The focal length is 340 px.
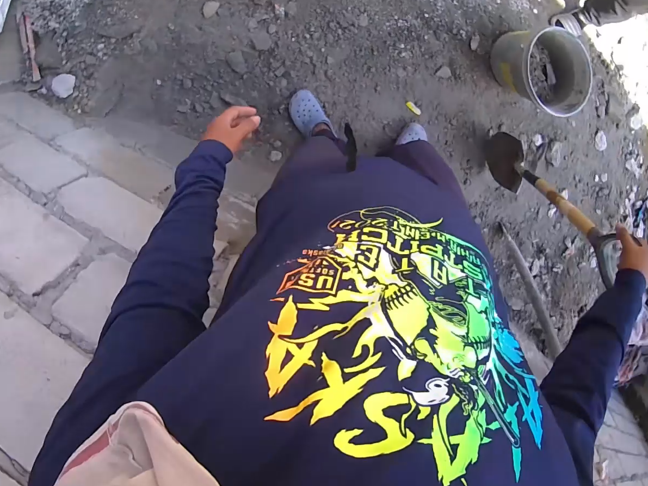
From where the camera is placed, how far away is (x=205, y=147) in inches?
19.33

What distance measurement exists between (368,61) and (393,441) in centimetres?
128.4

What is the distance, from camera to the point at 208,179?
456mm

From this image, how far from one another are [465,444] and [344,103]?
50.29 inches

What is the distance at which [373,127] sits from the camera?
4.159 feet

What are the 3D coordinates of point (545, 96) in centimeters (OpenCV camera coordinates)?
(83.4, -53.7, 95.7)

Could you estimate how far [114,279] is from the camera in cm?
48.3

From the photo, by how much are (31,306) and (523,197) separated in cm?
177.6

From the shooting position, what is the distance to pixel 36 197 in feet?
1.68

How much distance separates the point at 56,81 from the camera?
0.78m

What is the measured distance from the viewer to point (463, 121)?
1.22 meters

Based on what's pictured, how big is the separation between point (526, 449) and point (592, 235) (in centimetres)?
60.2

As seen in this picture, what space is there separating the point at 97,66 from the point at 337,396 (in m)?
1.23

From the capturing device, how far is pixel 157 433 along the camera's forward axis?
0.10 m

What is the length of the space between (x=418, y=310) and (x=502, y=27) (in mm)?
1288

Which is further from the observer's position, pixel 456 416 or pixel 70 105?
pixel 70 105

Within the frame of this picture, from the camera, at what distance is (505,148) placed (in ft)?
3.75

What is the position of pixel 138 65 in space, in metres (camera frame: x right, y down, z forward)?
(-0.673, -0.668, 0.973)

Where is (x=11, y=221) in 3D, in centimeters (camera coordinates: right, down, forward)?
(-58.3, -4.3, 42.1)
